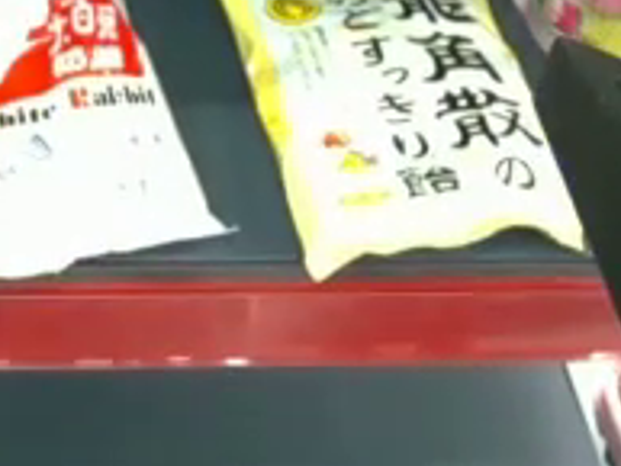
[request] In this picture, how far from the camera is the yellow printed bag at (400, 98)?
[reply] about 47.2cm
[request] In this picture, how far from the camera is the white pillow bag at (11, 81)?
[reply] about 41.3cm
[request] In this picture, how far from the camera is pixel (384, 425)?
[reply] about 82.2cm
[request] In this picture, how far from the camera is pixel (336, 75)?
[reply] about 47.1cm
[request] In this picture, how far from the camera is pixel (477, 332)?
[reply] about 46.4cm
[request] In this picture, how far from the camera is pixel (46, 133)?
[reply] about 39.9cm
